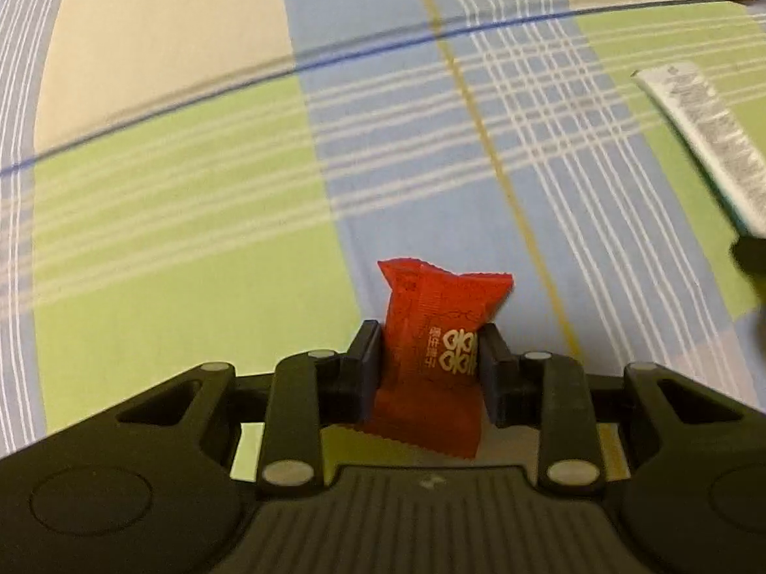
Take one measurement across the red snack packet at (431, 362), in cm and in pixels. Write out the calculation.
True span ~ 5.7 cm
Edge pixels: (418, 445), (446, 271)
Apparent span = sqrt((446 - 418)**2 + (445 - 271)**2) = 176 px
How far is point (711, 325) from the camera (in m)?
0.180
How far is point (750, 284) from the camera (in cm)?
18.8
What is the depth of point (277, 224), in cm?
18.4
